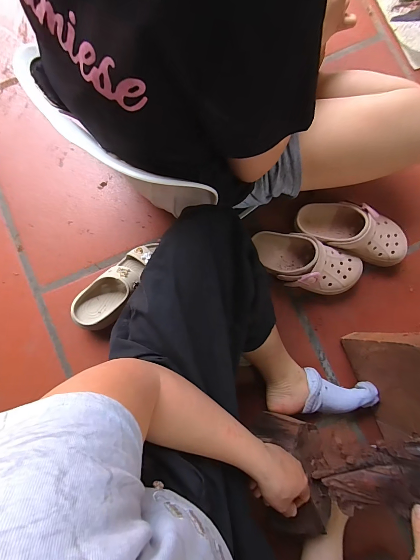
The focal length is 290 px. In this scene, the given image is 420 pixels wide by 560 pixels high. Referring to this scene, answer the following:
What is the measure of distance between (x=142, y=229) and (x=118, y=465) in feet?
1.898

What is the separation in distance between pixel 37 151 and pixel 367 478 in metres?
0.931

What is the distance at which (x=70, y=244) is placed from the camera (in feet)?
2.213

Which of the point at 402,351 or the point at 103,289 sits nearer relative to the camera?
the point at 402,351

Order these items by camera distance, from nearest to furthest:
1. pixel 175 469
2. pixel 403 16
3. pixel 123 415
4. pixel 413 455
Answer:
pixel 123 415 → pixel 175 469 → pixel 413 455 → pixel 403 16

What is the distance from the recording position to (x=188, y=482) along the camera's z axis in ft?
1.080

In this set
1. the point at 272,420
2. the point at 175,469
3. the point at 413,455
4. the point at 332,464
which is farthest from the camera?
the point at 272,420

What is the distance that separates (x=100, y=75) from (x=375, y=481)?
2.076 feet

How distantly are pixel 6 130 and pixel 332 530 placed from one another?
1099mm

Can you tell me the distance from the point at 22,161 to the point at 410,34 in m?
1.021

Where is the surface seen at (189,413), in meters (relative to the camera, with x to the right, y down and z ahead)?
(-0.024, 0.154, 0.339)

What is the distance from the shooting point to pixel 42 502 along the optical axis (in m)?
0.116

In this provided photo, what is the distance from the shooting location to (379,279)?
2.168 feet

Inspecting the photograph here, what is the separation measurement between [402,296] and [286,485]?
495 mm

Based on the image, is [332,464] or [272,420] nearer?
[332,464]

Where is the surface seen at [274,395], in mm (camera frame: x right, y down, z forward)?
(129, 230, 587)

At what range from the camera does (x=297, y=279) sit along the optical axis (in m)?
0.603

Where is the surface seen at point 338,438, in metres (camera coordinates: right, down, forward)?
(0.226, 0.279, 0.517)

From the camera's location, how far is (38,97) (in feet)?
1.250

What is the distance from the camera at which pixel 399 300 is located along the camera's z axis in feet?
2.222

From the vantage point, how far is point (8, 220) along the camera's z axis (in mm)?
677

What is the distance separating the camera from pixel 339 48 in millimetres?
745
